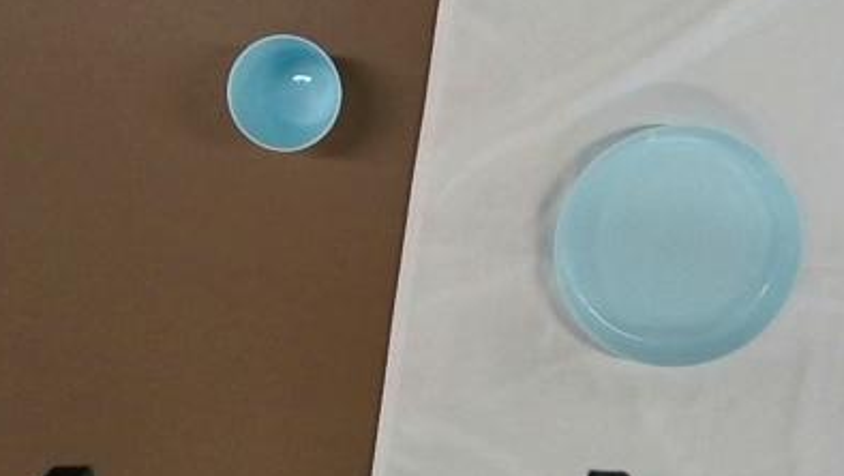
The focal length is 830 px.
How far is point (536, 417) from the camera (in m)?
0.658
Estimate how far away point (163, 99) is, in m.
0.637
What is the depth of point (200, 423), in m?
0.672
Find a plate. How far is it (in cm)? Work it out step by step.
Position in the image: (677, 243)
Edge pixels: (553, 246), (802, 246)
Size in pixels = 802 − 553 = 249 px
True size ≈ 18.6 cm
Distance from the camera = focal length × true size ÷ size in pixels = 830 × 18.6 ÷ 249 = 62.0 cm
